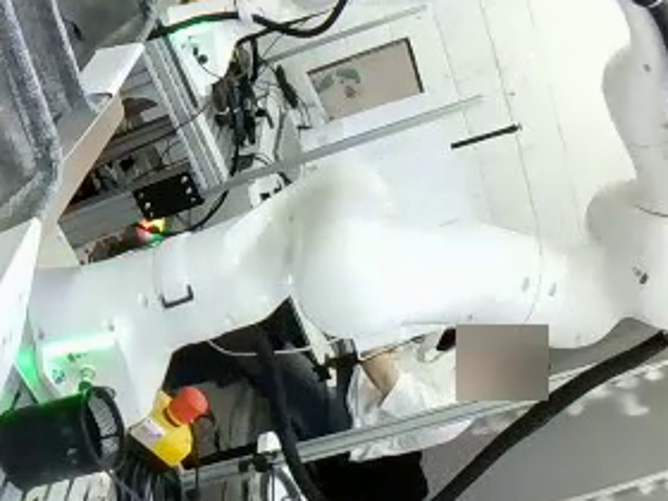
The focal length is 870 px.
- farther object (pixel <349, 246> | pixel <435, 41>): pixel <435, 41>
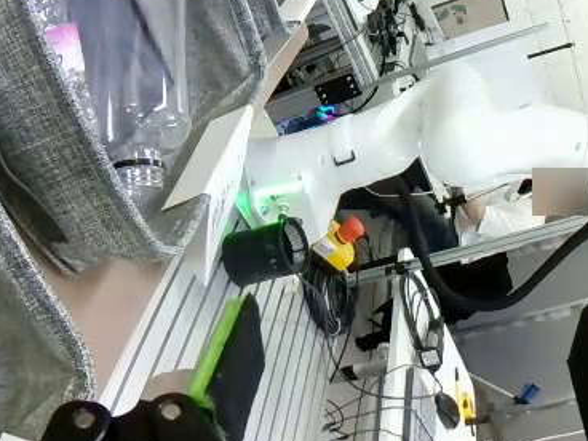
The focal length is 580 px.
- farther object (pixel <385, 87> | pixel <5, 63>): pixel <385, 87>
